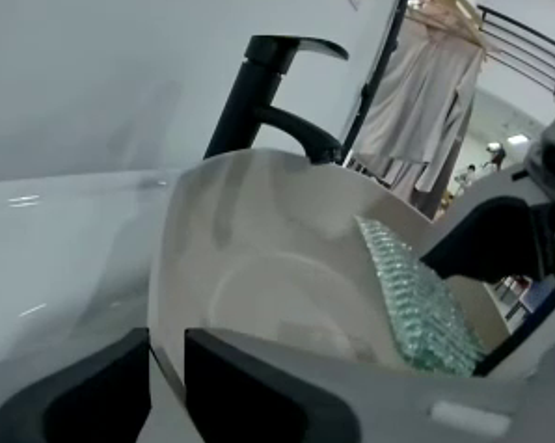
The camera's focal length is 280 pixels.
Query: The spot at pixel column 220, row 218 and the spot at pixel column 425, row 224: which is further from the camera?
A) the spot at pixel column 425, row 224
B) the spot at pixel column 220, row 218
Result: A) the spot at pixel column 425, row 224
Query: Verify: the spot at pixel column 136, row 211 has smaller depth from the camera than the spot at pixel column 121, row 354.
A) No
B) Yes
Result: A) No
Query: Is the spot at pixel column 88, row 21 at less than 0.3 meters from the camera?
A) Yes
B) No
Result: A) Yes
Query: Compute the depth of the spot at pixel column 110, row 367 in camera coordinates.
A) 0.024 meters
B) 0.067 meters
C) 0.014 meters
D) 0.040 meters
Result: B) 0.067 meters
Query: Say the depth of the spot at pixel column 149, row 80.
A) 0.241 meters
B) 0.167 meters
Result: A) 0.241 meters
Query: Report the point-to-point distance between the spot at pixel column 425, row 224 and the spot at pixel column 149, row 80.
A) 0.708 meters
B) 0.322 meters
Result: B) 0.322 meters
Query: Length of the straight line joining the spot at pixel column 88, row 21 and the spot at pixel column 136, row 211?
A) 0.087 meters
B) 0.686 meters
C) 0.173 meters
D) 0.345 meters
Result: C) 0.173 meters
